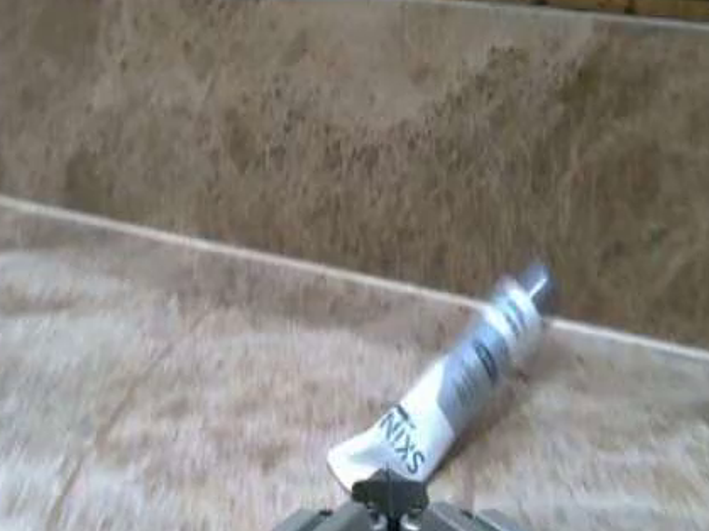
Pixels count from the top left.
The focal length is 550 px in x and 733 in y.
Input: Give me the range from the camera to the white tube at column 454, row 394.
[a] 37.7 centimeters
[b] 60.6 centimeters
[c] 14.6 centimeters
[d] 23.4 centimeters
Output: [d]
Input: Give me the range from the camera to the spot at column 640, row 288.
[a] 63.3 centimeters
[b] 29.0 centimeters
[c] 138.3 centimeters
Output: [b]
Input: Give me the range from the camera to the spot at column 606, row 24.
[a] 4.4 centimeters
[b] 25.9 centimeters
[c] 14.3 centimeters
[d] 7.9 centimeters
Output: [b]
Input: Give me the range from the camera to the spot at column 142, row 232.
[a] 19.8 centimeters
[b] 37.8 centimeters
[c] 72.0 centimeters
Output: [b]
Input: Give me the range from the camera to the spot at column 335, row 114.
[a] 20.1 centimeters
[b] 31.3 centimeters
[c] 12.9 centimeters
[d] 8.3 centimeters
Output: [b]
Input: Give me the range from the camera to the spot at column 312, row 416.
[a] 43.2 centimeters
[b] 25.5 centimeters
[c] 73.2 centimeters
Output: [b]
